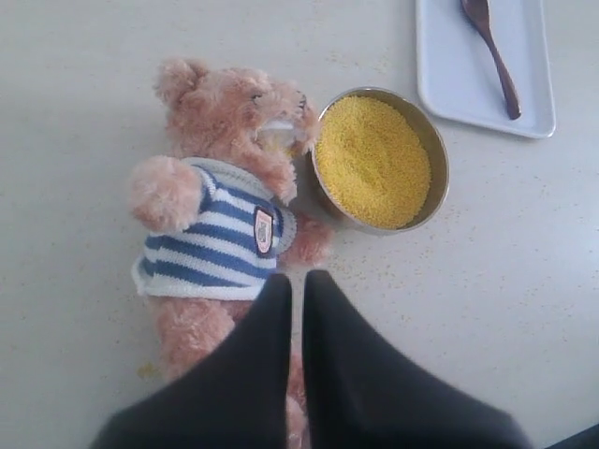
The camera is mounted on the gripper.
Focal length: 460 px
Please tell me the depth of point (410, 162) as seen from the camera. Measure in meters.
0.454 m
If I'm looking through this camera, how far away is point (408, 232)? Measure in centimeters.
48.1 cm
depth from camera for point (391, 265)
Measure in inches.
18.2 in
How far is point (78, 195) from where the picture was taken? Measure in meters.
0.391 m
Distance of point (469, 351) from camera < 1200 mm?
yep
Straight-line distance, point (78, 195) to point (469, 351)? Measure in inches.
15.6 in
